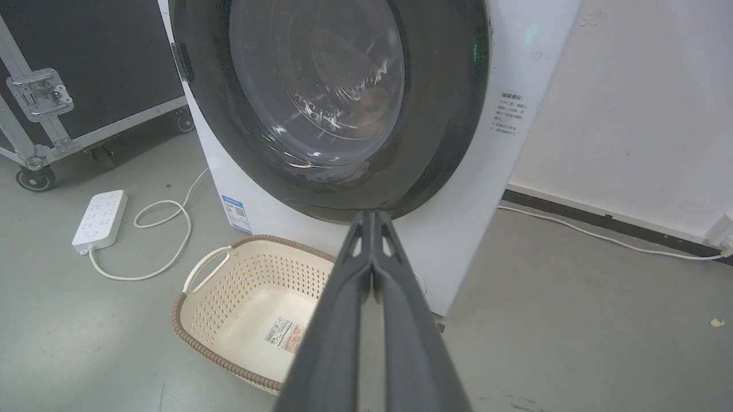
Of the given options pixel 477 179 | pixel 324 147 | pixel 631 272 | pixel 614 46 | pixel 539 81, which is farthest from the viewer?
pixel 631 272

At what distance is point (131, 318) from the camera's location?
0.595 metres

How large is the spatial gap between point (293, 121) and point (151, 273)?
54.5cm

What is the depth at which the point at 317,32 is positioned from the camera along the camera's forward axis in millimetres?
393

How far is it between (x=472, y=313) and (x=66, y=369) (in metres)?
0.845

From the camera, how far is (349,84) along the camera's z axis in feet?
1.350

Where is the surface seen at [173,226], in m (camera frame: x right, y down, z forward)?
(-0.559, 0.066, 0.817)

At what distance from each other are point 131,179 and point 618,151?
61.30 inches

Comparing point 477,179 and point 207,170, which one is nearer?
point 477,179

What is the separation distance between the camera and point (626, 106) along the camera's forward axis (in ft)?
2.203

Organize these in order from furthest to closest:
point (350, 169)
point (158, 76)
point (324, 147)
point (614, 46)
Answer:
point (158, 76) > point (614, 46) > point (324, 147) > point (350, 169)

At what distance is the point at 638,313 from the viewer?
63.8cm

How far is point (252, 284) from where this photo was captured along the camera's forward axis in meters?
0.632

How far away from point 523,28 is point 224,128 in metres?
0.476

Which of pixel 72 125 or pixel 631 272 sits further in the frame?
pixel 72 125

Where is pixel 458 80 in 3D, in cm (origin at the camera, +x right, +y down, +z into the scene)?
(9.7, -12.5, 28.1)

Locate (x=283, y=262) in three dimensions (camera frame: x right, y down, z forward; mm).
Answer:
(-175, 128, 613)

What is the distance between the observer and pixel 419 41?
289 millimetres

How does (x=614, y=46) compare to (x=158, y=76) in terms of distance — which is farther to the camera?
(x=158, y=76)

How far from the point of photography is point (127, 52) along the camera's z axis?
0.917 meters

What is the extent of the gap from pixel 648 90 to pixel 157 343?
1246mm

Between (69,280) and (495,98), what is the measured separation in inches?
39.14

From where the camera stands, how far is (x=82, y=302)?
61.9 cm
